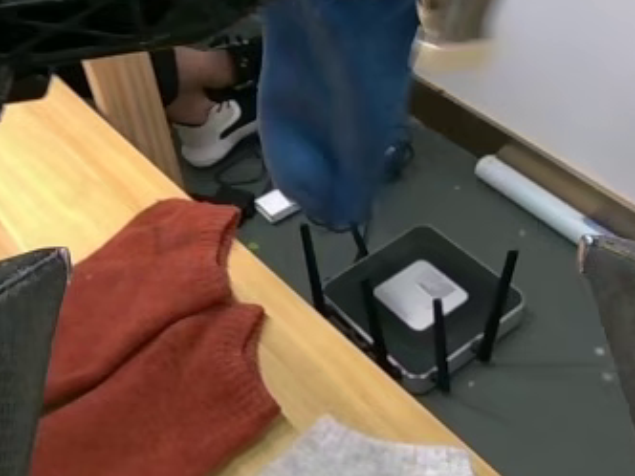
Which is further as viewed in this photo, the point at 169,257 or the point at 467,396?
the point at 467,396

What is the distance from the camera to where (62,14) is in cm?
16.9

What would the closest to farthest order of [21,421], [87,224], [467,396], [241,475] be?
[21,421]
[241,475]
[87,224]
[467,396]

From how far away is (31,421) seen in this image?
0.089 meters

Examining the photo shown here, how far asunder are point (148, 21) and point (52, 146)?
37.9 centimetres

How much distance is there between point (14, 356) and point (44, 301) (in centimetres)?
1.3

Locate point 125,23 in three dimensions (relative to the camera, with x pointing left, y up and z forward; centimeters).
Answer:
(4.6, 5.2, 17.5)

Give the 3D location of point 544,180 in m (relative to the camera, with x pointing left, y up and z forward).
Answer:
(-0.399, 0.103, 1.353)

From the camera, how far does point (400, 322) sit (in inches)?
43.62

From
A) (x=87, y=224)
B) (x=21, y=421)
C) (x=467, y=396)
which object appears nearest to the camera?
(x=21, y=421)

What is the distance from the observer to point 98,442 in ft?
1.119

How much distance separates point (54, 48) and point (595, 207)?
4.033 feet

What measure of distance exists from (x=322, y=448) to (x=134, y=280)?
0.149 metres

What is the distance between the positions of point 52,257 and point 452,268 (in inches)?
43.23

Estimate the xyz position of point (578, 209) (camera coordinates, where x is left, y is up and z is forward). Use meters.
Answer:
(-0.445, 0.051, 1.316)

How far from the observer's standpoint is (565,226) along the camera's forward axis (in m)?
1.289

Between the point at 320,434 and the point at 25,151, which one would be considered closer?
the point at 320,434

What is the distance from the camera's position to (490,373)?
3.605 feet

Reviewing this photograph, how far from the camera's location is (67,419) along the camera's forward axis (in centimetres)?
34.7

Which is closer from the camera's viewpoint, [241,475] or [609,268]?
[609,268]

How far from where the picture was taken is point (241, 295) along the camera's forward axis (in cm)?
40.4

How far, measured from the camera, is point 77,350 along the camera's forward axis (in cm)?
38.3

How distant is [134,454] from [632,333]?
0.283 m
